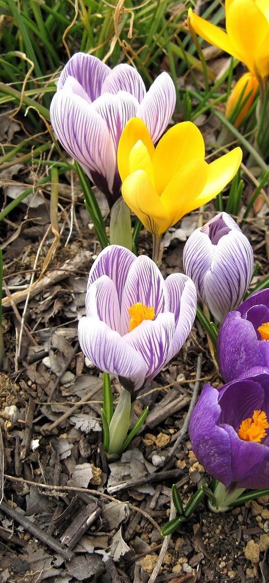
Prompt: Find the distance between the closed crocus bud at (x=219, y=263) and the twig at (x=84, y=491). Tell me briefly.
Response: About 10.5 centimetres apart.

Prompt: Distance from the yellow crocus at (x=169, y=173) to the purple petal at (x=84, y=137)? Answer in a sentence.
Response: I get 3.4 centimetres.

Prompt: How much distance separates the camera from the crocus flower at (x=105, y=113)? Answer in a sentence.
Response: It's roughly 31.2 centimetres from the lens.

Prompt: how far the crocus flower at (x=105, y=113) from the crocus stem sheath at (x=119, y=424)
Tell me briefly.
Response: Looks like 11.9 centimetres.

Prompt: Measure how far the spot at pixel (x=16, y=421) and the spot at pixel (x=254, y=39) are from each other. Answer in a sentence.
Response: It's about 19.2 centimetres.

